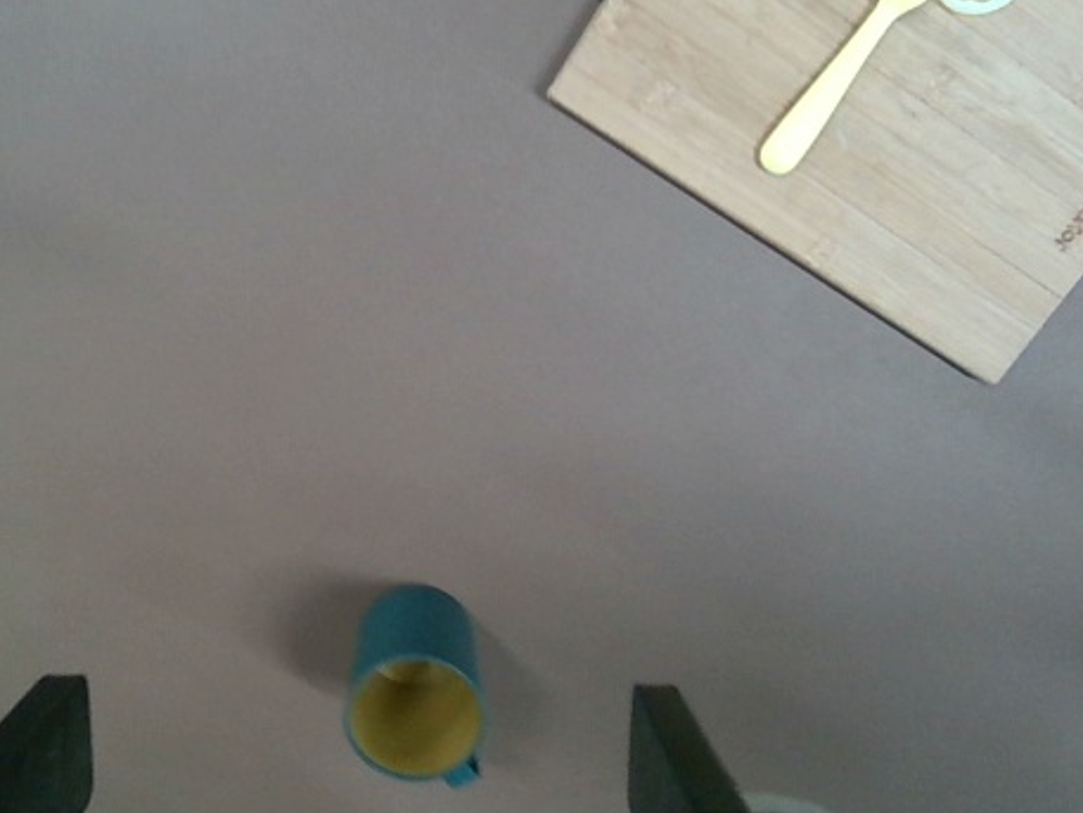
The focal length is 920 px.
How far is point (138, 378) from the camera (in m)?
0.57
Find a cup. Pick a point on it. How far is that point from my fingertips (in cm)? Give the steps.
Where the fingertips would meet: at (362, 734), depth ≈ 16.4 cm
Cup: at (415, 714), depth ≈ 57.8 cm
Forward = object depth − fingertip depth = 57.8 − 16.4 = 41.4 cm
Right of the fingertips ≈ 0.8 cm
Down from the fingertips ≈ 14.4 cm
Total distance = √(forward² + right² + down²) = √(41.4² + 0.8² + 14.4²) = 43.8 cm
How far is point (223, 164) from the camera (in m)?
0.54
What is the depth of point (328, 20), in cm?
52.2
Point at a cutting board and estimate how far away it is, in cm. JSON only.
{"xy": [994, 145], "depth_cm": 52.4}
